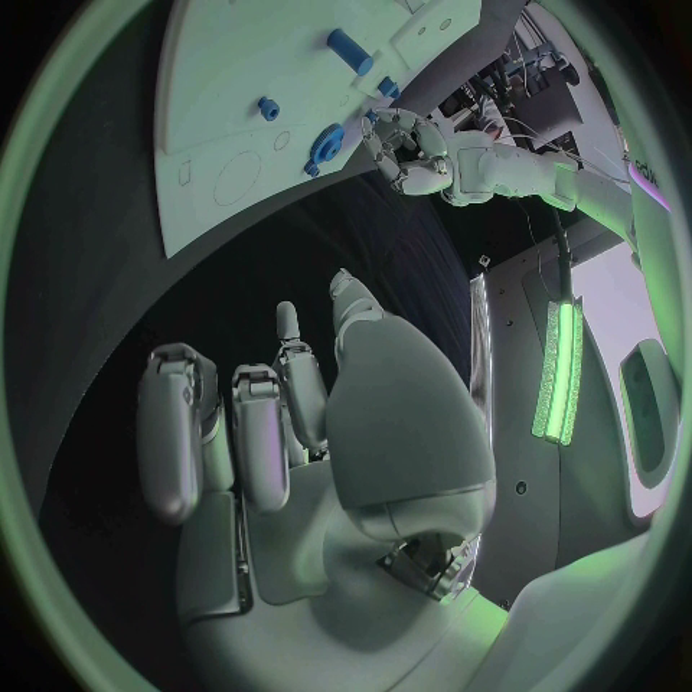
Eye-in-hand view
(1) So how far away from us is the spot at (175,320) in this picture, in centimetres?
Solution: 21.8 centimetres.
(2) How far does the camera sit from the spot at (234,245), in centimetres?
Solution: 28.6 centimetres.
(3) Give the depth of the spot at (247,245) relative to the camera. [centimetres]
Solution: 30.7 centimetres.
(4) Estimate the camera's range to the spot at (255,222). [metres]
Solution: 0.314 metres.
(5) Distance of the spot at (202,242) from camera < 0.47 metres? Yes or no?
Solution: Yes.
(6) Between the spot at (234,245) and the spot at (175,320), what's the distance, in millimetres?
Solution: 140 millimetres.
